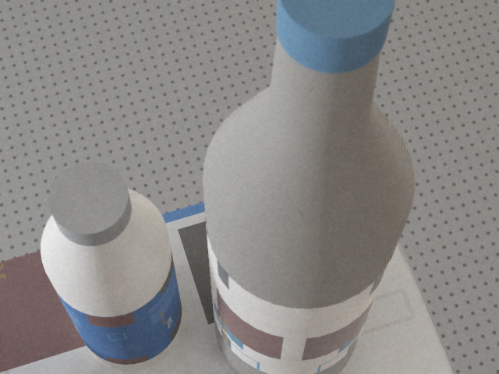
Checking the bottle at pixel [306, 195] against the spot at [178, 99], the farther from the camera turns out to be the spot at [178, 99].
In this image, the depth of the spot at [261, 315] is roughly 392 mm.
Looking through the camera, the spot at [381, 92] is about 1643 mm away.
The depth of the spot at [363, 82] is 272 mm.
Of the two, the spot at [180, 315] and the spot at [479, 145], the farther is the spot at [479, 145].
